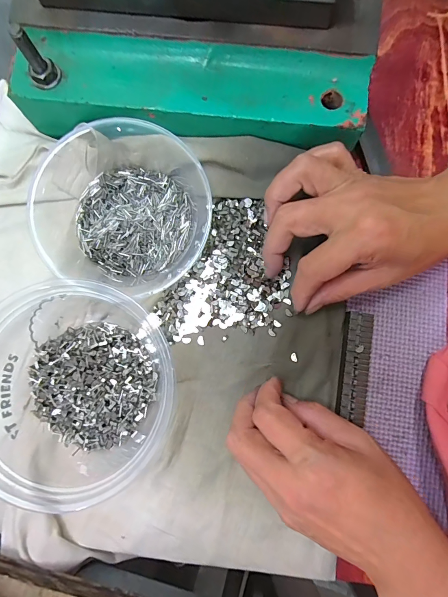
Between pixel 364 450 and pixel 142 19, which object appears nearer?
pixel 364 450

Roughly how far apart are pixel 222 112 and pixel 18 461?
29.4 centimetres

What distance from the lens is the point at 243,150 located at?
9.46 inches

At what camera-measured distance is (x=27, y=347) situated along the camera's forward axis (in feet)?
0.85

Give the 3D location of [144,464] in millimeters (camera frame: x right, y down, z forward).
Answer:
(-58, 121, 235)

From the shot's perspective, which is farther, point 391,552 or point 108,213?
point 108,213

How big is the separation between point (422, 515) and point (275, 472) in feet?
0.26

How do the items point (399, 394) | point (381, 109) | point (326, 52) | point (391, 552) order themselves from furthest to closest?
point (381, 109), point (399, 394), point (326, 52), point (391, 552)

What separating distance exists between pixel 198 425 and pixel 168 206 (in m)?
0.17

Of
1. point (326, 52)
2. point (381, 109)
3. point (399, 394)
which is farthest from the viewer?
point (381, 109)

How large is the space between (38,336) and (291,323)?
0.668 feet

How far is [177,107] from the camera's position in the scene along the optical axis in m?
0.23

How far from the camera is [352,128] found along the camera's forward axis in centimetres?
22.4

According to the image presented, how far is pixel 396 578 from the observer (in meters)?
0.17

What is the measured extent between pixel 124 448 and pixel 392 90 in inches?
14.69

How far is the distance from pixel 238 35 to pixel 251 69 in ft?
0.07

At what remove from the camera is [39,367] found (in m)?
0.24

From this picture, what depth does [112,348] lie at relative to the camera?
0.816ft

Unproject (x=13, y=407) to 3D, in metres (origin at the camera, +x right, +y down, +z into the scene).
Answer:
(-0.165, 0.086, 0.253)

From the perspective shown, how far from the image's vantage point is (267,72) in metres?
0.23

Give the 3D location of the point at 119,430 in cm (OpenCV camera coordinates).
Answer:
(-7.6, 9.6, 23.5)

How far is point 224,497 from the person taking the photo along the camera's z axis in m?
0.23

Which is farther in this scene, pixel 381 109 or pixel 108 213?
pixel 381 109
